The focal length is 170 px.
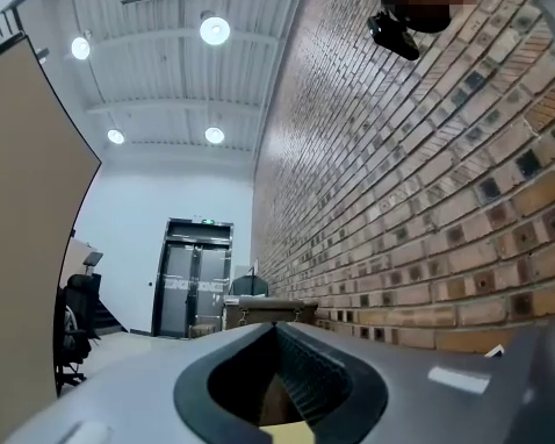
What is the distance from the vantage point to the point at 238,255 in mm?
4488

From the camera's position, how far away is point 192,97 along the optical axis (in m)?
3.900

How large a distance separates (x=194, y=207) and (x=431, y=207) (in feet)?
16.677

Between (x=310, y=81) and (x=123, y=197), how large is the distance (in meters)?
5.442

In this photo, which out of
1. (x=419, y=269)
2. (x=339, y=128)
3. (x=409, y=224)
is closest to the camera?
(x=419, y=269)

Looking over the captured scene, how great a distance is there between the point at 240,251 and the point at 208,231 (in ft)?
3.463

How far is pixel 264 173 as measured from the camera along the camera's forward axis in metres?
3.533

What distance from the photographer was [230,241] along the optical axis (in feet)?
15.128

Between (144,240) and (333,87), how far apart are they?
4.967 meters

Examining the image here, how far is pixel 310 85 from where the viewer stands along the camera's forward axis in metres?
1.375

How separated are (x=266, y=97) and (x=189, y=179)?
3.130 m

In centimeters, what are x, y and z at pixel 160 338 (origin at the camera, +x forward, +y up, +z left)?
(296.4, -259.0, 264.2)

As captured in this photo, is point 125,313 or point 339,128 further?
point 125,313

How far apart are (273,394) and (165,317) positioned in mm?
4301

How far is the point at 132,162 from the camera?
14.905ft

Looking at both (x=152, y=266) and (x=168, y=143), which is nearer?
(x=152, y=266)

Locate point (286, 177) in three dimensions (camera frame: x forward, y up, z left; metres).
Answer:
(1.906, 0.491, -0.096)

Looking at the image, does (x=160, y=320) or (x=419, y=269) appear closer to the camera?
(x=419, y=269)

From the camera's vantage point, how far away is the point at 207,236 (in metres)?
4.515

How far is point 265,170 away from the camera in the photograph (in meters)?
3.483

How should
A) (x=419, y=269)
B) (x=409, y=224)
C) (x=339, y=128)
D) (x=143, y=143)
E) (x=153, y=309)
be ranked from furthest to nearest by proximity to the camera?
(x=143, y=143) → (x=153, y=309) → (x=339, y=128) → (x=409, y=224) → (x=419, y=269)

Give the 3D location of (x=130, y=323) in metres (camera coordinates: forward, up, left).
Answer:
(2.957, -2.338, 3.497)

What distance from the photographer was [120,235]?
3.671m
